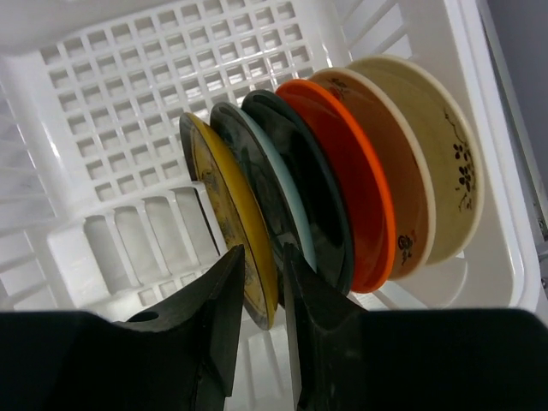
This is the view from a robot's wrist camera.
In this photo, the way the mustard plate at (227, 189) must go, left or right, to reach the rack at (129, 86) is left.
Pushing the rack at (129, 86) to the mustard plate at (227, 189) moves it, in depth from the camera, closer
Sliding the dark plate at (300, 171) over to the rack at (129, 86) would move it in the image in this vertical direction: up.
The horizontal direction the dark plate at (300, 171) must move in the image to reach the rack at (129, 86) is left.
